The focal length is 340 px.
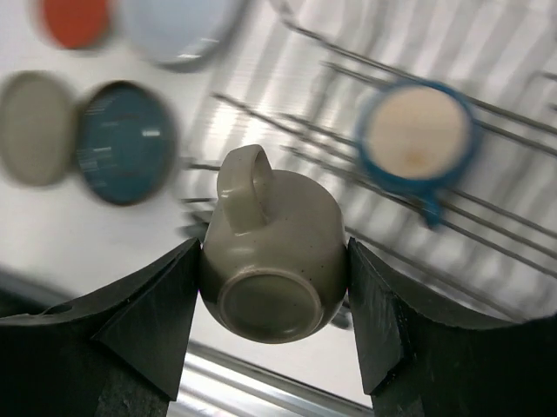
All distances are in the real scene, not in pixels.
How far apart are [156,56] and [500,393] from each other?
415 millimetres

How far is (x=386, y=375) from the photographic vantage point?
87mm

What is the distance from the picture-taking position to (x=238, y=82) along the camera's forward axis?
1.140 ft

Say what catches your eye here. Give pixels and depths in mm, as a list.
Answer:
- grey-beige mug (291, 214): 128 mm

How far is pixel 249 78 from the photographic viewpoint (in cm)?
34.3

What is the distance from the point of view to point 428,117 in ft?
0.732

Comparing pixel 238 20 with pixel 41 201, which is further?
pixel 41 201

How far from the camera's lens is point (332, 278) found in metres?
0.124

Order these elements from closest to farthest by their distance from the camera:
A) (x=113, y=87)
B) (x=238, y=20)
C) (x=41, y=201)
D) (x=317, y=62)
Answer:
(x=317, y=62) < (x=238, y=20) < (x=113, y=87) < (x=41, y=201)

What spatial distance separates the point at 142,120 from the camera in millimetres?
381

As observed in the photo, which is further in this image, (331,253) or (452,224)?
(452,224)

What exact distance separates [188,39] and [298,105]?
148mm

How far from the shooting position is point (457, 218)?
0.281m

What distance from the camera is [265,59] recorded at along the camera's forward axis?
33.7 centimetres

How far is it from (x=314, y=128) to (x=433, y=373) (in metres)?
0.280

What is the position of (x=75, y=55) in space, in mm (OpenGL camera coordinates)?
(-258, 187, -417)

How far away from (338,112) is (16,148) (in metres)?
0.421

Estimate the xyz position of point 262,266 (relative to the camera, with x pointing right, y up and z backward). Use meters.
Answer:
(-0.008, -0.020, -0.115)
